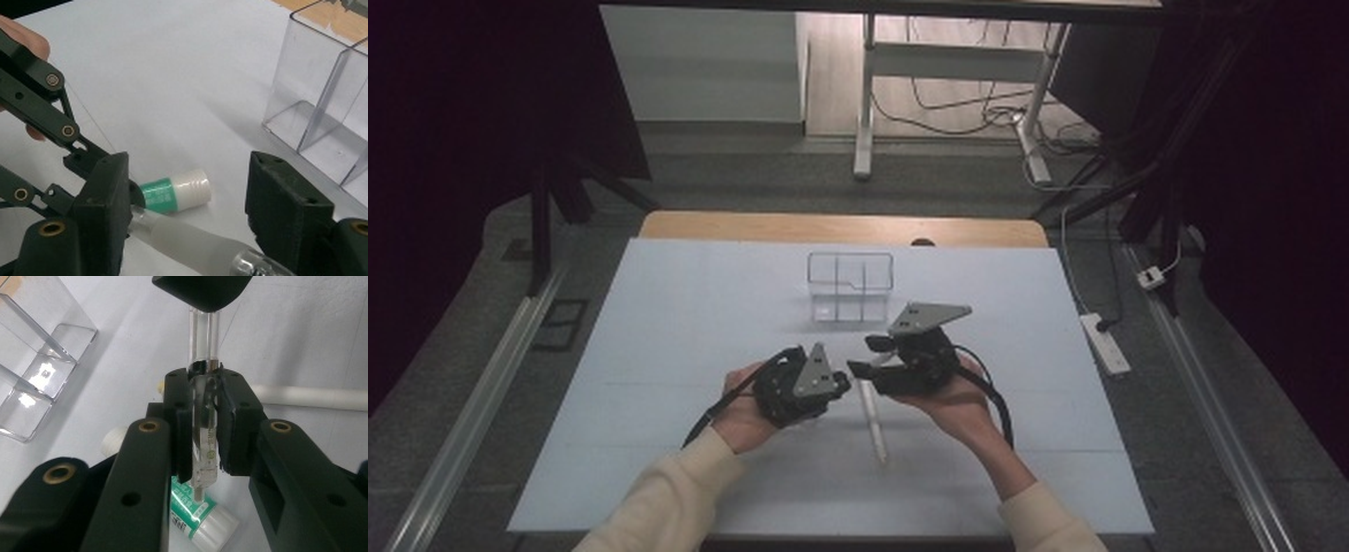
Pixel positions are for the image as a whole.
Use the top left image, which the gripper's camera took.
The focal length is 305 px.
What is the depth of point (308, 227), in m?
0.071
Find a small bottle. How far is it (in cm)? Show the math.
Position in the image: (178, 192)
Endpoints: (173, 177), (182, 211)
Size in pixels = sqrt((182 - 173)**2 + (211 - 177)**2) = 35 px
Physical size ~ 2.4 cm
Distance = focal length * physical size / size in pixels = 305 * 2.4 / 35 = 20.9 cm
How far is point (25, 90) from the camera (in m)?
0.123
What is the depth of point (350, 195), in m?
0.225
